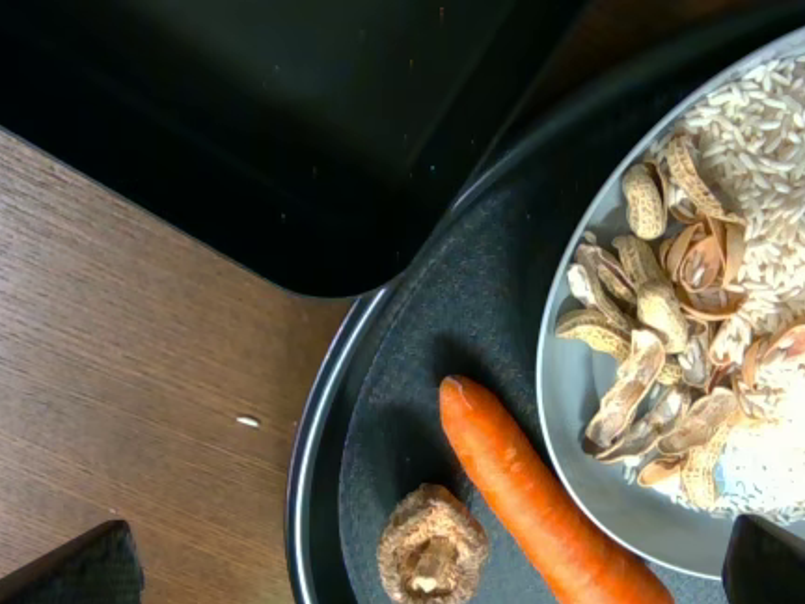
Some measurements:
I need to know whether the carrot at (558, 526) is less than 7 inches from the hand's fingertips. Format: JSON
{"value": true}
